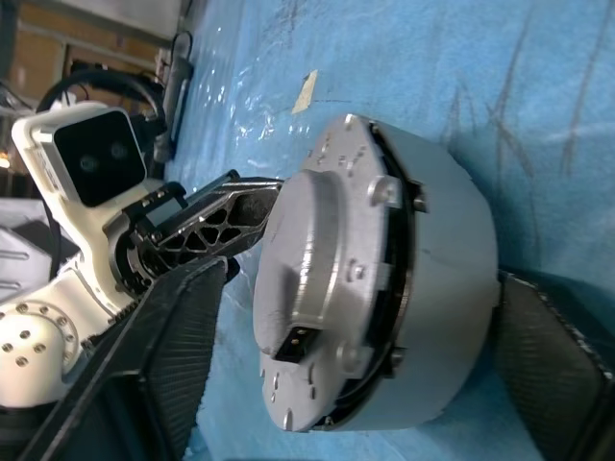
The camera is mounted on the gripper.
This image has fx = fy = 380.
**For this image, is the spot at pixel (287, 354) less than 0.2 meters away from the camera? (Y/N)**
Y

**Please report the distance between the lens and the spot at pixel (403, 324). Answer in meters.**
0.077

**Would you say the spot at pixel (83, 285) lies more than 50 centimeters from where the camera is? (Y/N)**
N

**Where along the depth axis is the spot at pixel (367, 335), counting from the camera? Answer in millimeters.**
76

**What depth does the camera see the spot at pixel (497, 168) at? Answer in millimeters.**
104

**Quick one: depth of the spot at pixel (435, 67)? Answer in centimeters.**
12.9

